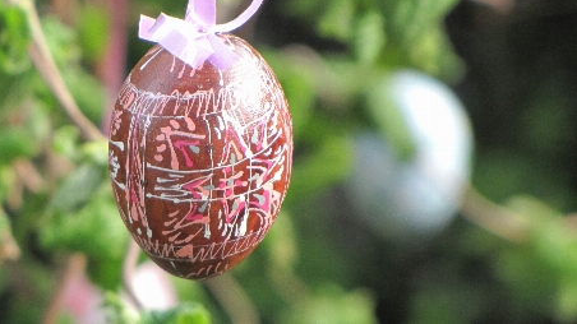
The decorated egg at pixel x=201, y=157 appears at a camera distance of 10.2 in.
The blurred white egg at pixel x=418, y=174 sits 17.6 in from the camera.
The distance from the camera to the spot at pixel x=86, y=206 exceeds that to the spot at pixel x=208, y=36 by 2.2 in.
From the look of it, the spot at pixel x=0, y=29 is 12.2 in from the camera.
The camera sees the spot at pixel x=192, y=47 at a depth of 10.1 in.
